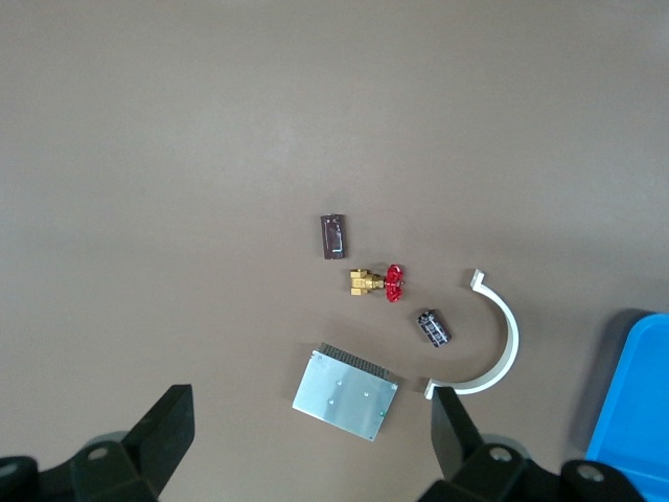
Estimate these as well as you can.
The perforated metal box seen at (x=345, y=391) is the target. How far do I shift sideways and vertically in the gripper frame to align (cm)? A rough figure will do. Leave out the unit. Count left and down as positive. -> -2, 17
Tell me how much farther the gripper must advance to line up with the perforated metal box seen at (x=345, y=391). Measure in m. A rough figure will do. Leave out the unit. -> 0.40
